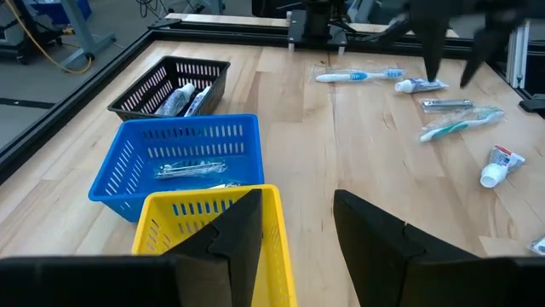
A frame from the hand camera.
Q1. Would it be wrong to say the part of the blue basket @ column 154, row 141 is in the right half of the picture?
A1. yes

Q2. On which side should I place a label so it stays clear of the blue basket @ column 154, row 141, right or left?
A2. right

